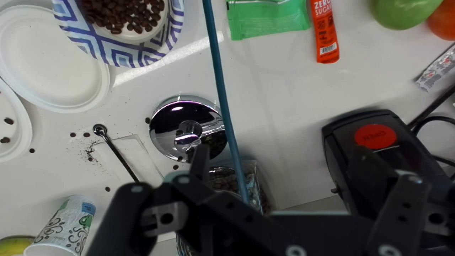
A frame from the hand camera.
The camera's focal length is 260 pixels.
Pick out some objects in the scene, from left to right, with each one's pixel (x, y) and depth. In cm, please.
- white paper plate: [20, 133]; 41.5 cm
- white paper plate: [38, 61]; 36.0 cm
- patterned paper cup: [66, 233]; 45.3 cm
- patterned paper bowl: [144, 49]; 33.4 cm
- green packet: [247, 19]; 32.6 cm

